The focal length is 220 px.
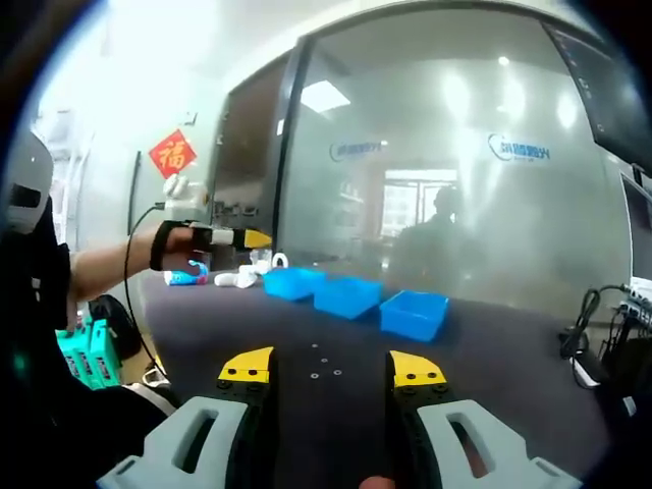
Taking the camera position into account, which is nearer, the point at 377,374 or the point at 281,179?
the point at 377,374

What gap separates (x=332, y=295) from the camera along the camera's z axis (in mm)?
469

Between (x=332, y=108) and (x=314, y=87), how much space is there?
239 mm

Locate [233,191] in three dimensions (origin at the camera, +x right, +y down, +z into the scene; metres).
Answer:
(-0.760, -0.451, 1.430)

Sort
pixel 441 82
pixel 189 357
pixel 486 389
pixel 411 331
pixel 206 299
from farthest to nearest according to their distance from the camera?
pixel 441 82 → pixel 206 299 → pixel 411 331 → pixel 189 357 → pixel 486 389

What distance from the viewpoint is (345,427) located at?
0.534ft

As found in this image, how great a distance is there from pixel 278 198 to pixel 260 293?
60.9cm

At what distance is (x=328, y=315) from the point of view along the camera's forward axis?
0.47m

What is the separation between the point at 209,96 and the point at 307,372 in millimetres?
2128

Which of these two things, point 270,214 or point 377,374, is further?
point 270,214

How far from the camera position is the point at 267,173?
40.67 inches

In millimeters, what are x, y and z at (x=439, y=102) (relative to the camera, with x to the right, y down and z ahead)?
(384, -558, 596)

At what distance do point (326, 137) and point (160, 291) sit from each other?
0.89 m

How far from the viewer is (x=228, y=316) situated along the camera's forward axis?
39.3cm

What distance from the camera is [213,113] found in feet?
4.50

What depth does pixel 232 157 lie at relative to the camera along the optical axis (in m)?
1.43

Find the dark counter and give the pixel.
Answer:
(509, 356)

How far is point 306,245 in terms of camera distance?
980 millimetres
